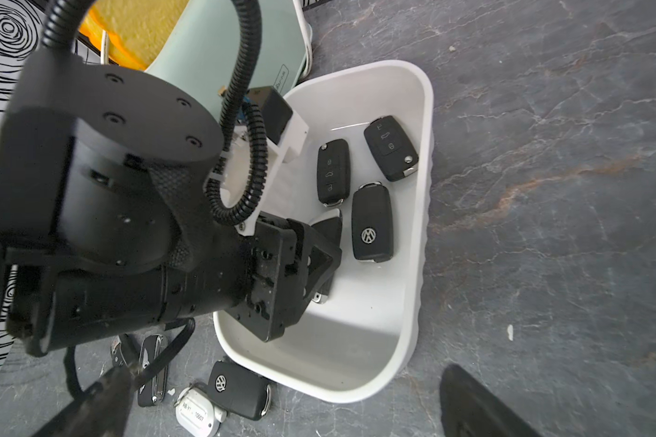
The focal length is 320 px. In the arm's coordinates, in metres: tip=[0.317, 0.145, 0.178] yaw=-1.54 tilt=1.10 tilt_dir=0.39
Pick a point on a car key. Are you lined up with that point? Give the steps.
Car key: pixel (391, 148)
Spot straight below the gripper: (401, 379)
Offset right in the picture ≈ 0.007 m, ignoring height (the point only appears left of the landing spot because of the viewpoint)
Offset up in the picture ≈ 0.173 m
Picture right, in the arm's axes = (cos(yaw), sin(yaw)) = (cos(-1.54), sin(-1.54)) = (0.031, -1.000)
Picture up, in the arm's axes = (-sin(yaw), cos(yaw)) = (1.000, 0.031)
Move = offset right · picture right + offset up · picture up = 0.007 · (0.031, -1.000) + 0.173 · (1.000, 0.031) = (0.173, -0.002) m
Goal = tip + move = (0.317, 0.145) + (0.173, -0.002) = (0.490, 0.143) m
Distance to move = √(0.173² + (-0.002)²) = 0.173 m
Lined up (within 0.02 m)? 0.173 ≥ 0.02, so no
